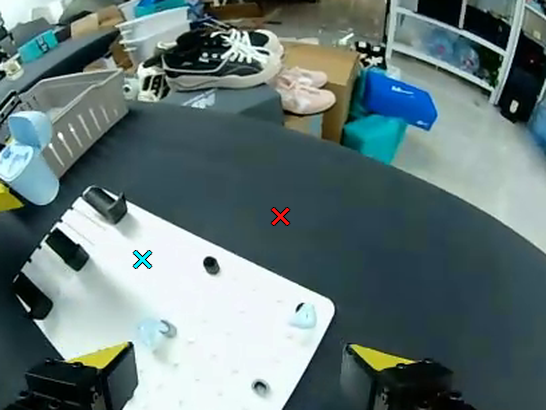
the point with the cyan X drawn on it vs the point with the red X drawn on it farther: The point with the red X drawn on it.
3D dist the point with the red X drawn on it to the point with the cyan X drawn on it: 13.0 centimeters.
